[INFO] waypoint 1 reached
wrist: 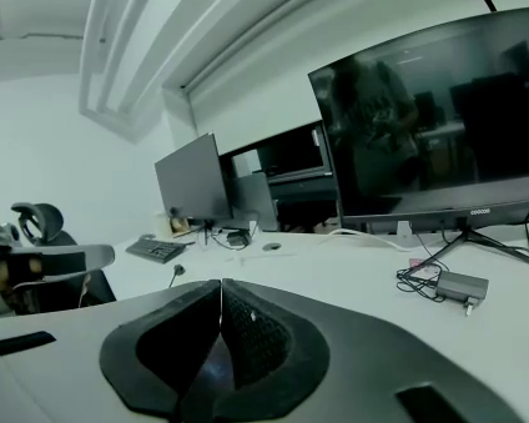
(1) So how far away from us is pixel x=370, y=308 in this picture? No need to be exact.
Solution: about 315 mm
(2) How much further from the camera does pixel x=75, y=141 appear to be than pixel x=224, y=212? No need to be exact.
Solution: about 308 mm
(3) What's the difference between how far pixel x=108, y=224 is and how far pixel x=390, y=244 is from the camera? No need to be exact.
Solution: about 820 mm
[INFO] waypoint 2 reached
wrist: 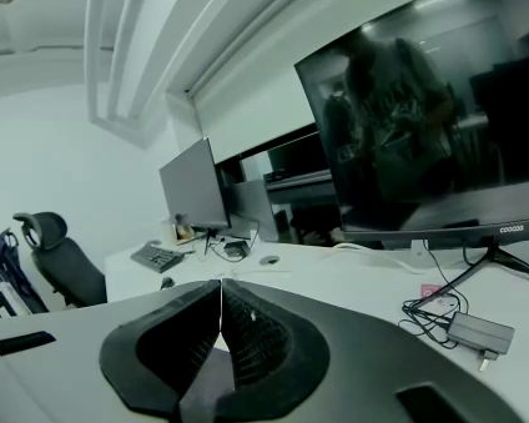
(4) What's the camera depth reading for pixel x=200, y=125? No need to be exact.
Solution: about 1187 mm
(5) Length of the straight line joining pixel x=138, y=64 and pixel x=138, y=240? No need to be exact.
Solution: about 1477 mm
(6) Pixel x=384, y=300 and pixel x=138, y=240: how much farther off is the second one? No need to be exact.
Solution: about 1178 mm
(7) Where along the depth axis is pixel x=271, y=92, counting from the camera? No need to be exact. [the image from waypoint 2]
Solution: about 774 mm
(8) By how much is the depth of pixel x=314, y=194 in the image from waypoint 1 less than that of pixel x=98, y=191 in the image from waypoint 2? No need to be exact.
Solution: 259 mm
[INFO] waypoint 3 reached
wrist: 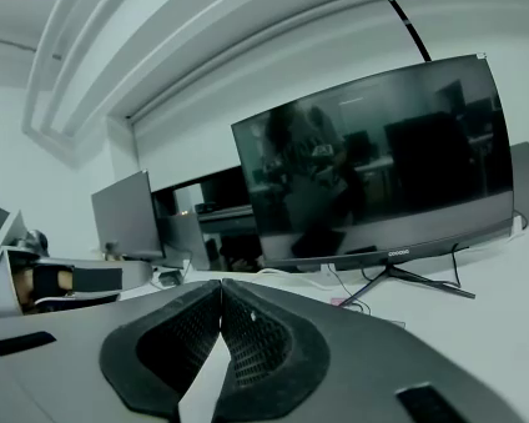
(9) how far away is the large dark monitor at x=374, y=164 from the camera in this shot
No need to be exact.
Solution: about 339 mm
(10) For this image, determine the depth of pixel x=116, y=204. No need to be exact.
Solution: about 693 mm
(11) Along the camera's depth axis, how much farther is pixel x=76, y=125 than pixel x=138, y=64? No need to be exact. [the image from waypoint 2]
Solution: about 246 mm
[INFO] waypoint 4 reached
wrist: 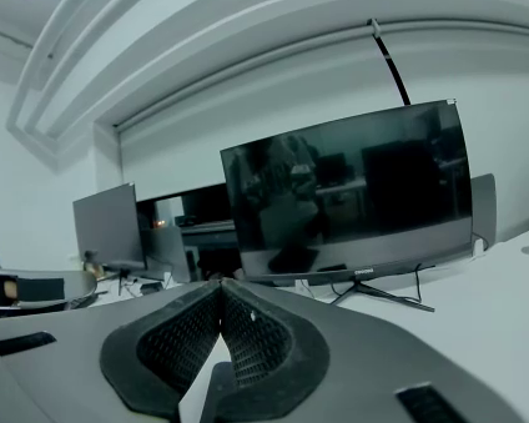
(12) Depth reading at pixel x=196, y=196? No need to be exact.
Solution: about 1072 mm
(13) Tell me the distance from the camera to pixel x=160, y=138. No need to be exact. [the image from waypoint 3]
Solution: about 985 mm
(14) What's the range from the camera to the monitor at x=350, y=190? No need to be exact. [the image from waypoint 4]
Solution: about 408 mm
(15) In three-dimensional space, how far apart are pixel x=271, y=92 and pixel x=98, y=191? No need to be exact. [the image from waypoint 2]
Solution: about 1621 mm
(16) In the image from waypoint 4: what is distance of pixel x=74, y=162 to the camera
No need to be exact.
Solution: about 933 mm
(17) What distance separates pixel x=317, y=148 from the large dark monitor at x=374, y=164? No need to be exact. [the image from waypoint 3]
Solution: about 115 mm
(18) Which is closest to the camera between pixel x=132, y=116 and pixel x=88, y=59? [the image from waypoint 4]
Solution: pixel x=88, y=59
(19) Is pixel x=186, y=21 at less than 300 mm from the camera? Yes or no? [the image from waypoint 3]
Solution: no
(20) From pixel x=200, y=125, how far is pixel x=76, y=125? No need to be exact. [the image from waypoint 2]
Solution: about 1262 mm
